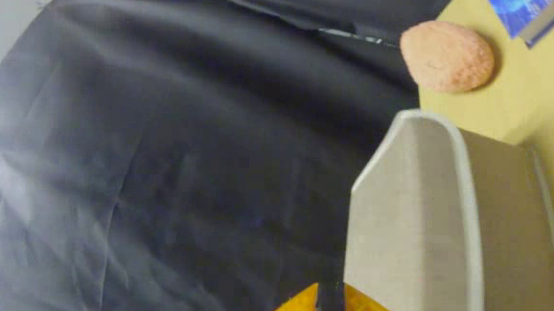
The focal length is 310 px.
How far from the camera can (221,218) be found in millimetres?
613

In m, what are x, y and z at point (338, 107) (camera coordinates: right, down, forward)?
(0.154, -0.141, 0.780)

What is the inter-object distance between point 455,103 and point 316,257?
43.1 cm

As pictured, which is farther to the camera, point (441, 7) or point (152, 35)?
point (152, 35)

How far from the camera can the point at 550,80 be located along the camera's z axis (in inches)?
10.10

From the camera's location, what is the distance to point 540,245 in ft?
0.648

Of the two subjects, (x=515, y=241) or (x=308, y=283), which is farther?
(x=308, y=283)

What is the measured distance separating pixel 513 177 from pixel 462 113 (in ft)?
0.840

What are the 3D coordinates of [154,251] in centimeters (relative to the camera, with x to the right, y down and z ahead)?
(-25.3, 21.4, 57.3)

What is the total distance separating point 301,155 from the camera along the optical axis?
2.256 ft

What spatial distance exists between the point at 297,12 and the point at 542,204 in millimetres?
797

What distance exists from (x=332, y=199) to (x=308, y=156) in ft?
0.396

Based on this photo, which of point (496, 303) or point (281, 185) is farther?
point (281, 185)

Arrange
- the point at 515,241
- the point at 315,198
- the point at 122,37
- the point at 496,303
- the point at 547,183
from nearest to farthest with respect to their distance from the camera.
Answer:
the point at 496,303, the point at 515,241, the point at 547,183, the point at 315,198, the point at 122,37

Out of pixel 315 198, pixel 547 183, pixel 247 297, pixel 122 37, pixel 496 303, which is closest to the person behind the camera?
pixel 496 303

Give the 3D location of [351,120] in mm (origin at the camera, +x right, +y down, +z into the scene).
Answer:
(184, -103, 766)

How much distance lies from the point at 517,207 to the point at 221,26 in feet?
2.641

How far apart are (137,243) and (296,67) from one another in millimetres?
606

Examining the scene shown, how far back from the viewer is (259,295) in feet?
1.817

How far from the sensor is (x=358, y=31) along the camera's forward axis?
32.08 inches

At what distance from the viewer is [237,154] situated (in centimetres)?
67.5

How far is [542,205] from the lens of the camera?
0.226 meters

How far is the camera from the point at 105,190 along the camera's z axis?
60.7 centimetres
